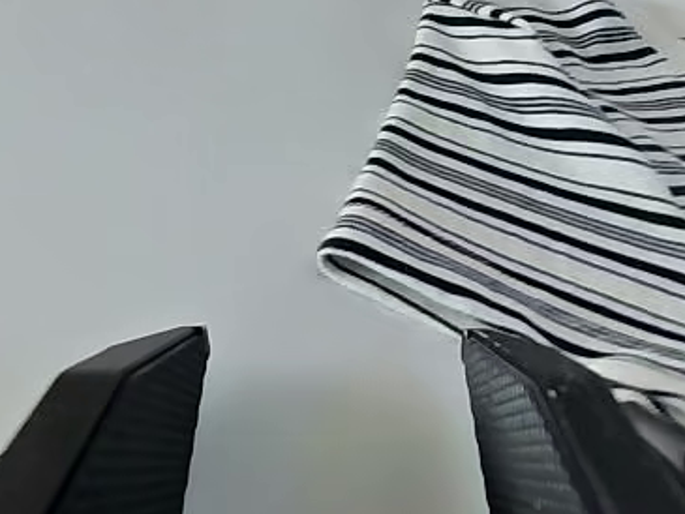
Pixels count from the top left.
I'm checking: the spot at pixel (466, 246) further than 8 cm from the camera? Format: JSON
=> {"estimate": true}
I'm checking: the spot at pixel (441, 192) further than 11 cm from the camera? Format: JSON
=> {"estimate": true}
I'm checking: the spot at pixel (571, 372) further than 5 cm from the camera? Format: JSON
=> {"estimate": true}
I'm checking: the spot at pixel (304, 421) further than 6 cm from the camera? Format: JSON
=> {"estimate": true}
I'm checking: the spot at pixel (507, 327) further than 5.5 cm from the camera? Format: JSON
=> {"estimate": true}
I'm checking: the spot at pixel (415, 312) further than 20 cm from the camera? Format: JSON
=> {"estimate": false}
